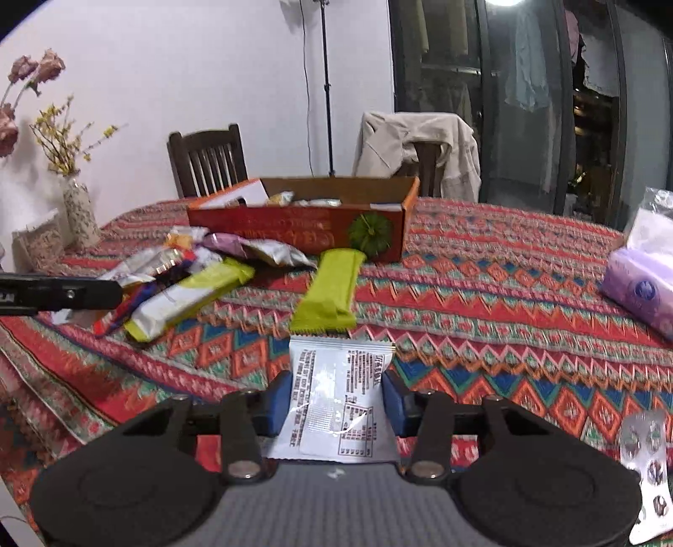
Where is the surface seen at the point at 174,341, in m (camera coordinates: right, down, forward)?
(-0.151, 0.035, 0.259)

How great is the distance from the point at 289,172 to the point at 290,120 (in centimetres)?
30.9

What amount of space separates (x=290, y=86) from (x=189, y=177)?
939 mm

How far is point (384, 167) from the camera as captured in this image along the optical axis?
1200 mm

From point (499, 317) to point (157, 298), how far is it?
0.340m

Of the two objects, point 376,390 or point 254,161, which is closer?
point 376,390

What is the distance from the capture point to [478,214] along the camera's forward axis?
543mm

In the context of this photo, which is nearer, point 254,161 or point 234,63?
point 234,63

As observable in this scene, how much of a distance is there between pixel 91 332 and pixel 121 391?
0.424 feet

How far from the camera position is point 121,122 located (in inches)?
25.56

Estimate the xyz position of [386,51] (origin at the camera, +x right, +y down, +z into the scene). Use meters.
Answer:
(0.297, -1.528, 1.413)

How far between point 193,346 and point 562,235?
1.969 feet

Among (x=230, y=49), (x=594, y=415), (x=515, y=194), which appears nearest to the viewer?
(x=594, y=415)

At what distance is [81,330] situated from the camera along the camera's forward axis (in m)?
0.277

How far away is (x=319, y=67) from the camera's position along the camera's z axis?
1446mm

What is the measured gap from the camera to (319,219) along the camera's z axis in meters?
0.366

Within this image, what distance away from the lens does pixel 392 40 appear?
1.394 meters

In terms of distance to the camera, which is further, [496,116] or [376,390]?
[496,116]

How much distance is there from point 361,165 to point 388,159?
119 mm

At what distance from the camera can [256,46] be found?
1.101 metres

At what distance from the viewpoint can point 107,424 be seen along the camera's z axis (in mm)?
173

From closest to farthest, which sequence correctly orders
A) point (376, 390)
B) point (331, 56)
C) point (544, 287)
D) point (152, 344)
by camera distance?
1. point (376, 390)
2. point (152, 344)
3. point (544, 287)
4. point (331, 56)

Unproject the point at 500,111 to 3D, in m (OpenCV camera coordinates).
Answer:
(1.153, -1.358, 1.677)
